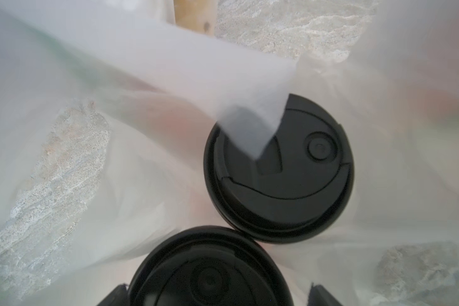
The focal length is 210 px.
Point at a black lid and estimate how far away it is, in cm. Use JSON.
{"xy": [281, 195], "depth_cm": 11.9}
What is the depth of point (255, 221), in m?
0.121
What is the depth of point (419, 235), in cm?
26.9
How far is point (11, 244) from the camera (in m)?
0.299
